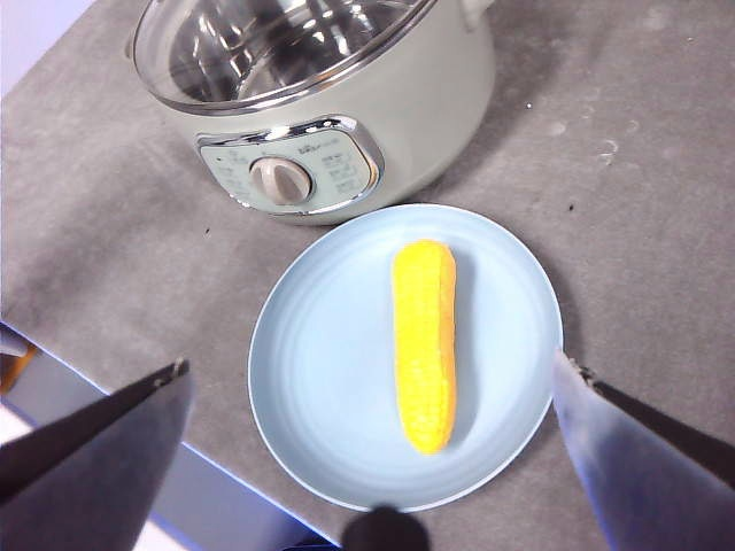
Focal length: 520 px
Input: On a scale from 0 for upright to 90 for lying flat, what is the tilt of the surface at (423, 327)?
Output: About 83 degrees
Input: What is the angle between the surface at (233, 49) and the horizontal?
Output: About 82 degrees
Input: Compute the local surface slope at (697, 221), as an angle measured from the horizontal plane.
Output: About 0 degrees
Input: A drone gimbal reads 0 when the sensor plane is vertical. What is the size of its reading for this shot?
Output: About 55 degrees
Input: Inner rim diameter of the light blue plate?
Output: About 19.4 cm
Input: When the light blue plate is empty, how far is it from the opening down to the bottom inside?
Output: About 1.8 cm
